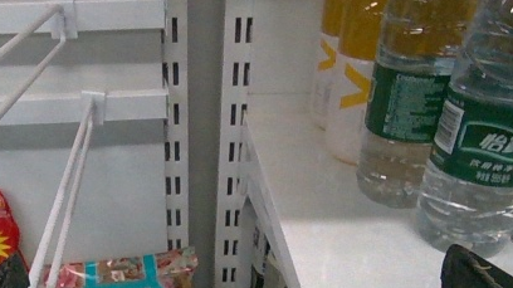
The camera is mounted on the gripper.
TCP to the white label at [352, 77] along tool axis: 13 inches
required lateral move for the white label at [352, 77]: Right
the white shelf board at [360, 272] sideways correction: Right by 4 inches
jaw tips to the white shelf board at [360, 272] forward along the tool axis: 7 inches
